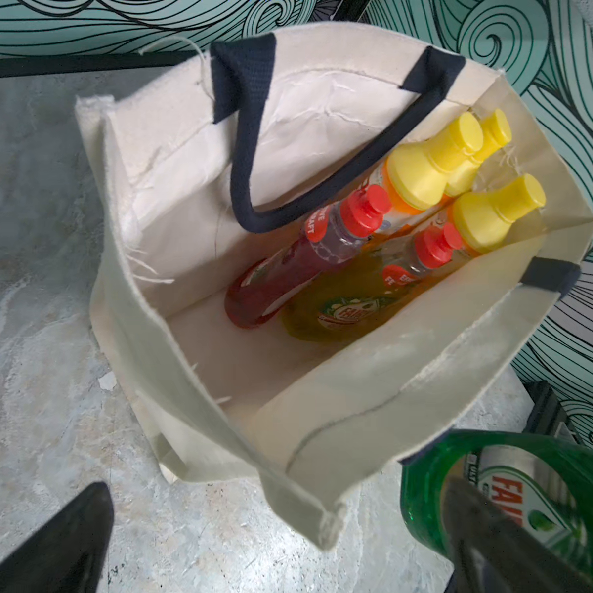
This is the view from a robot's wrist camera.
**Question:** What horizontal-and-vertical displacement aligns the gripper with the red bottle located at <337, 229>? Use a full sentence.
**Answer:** Relative to where the gripper currently aims, the red bottle located at <337, 229> lies 44 millimetres right and 24 millimetres up.

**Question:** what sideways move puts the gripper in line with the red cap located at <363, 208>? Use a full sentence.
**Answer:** I need to move sideways to line up with the red cap located at <363, 208>, and the move is 61 millimetres right.

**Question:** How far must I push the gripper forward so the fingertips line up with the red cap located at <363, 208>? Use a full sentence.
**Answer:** The approach depth from the fingertips to the red cap located at <363, 208> is about 172 millimetres.

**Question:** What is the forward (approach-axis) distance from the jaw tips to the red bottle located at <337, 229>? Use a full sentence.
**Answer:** Projected onto the approach axis, the distance from the fingertips to the red bottle located at <337, 229> comes to 174 millimetres.

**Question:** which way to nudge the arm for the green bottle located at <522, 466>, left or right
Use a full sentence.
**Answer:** To reach the green bottle located at <522, 466>, the hand has to go right.

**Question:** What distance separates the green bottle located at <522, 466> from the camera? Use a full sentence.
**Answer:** The camera is separated from the green bottle located at <522, 466> by 217 millimetres.

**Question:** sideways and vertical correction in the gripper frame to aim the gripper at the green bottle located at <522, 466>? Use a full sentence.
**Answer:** Aligning the claw with the green bottle located at <522, 466> in the tool frame takes 161 millimetres right and 99 millimetres down.

